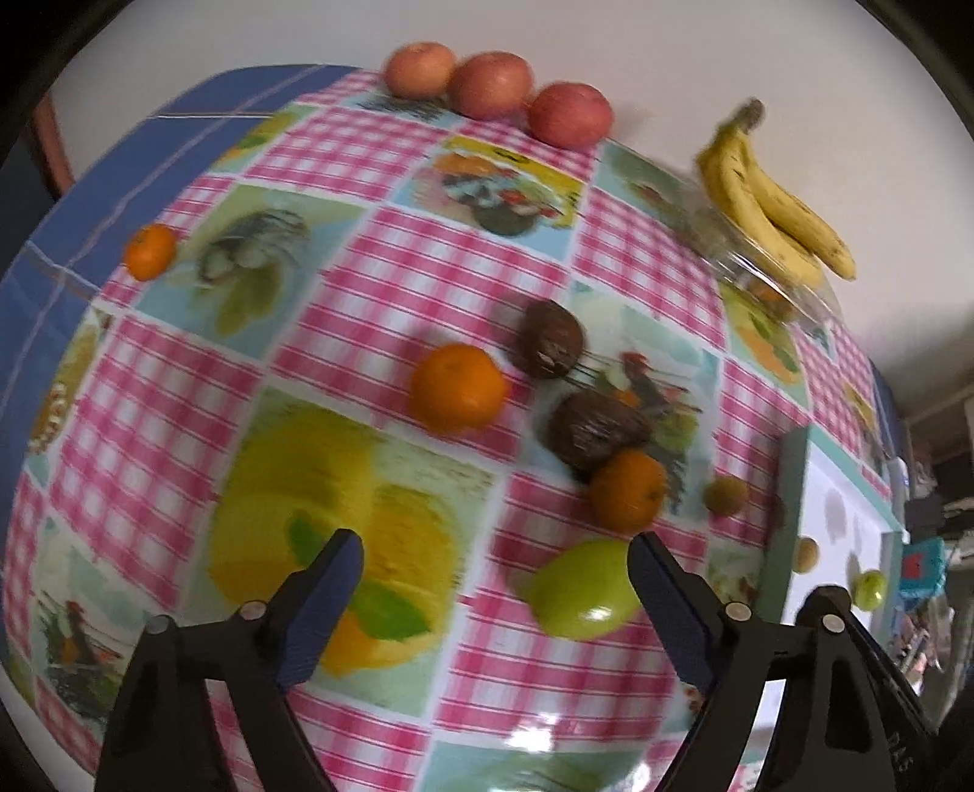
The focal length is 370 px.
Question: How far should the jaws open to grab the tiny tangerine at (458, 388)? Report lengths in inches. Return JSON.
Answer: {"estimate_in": 1.4}

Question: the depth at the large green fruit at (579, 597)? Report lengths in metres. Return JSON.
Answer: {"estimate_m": 0.123}

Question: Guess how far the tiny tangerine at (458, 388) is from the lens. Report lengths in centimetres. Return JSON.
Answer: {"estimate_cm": 13.8}

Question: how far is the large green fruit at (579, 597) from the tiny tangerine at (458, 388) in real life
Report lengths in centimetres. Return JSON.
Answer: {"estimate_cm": 8.9}

